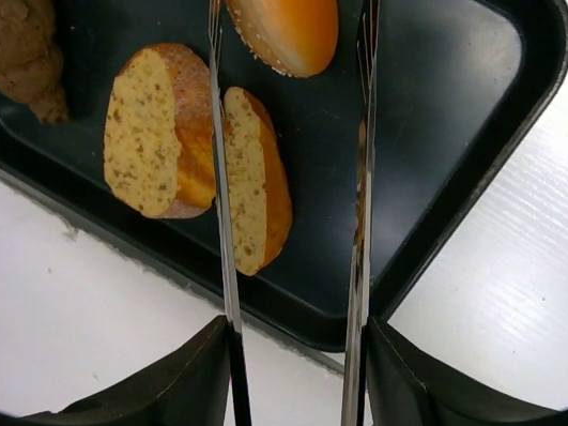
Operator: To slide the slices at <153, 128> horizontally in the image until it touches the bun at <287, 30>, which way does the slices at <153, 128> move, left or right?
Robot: right
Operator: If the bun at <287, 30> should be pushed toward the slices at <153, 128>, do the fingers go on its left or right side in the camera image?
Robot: right
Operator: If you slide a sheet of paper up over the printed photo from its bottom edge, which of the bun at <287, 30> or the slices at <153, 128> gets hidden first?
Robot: the slices
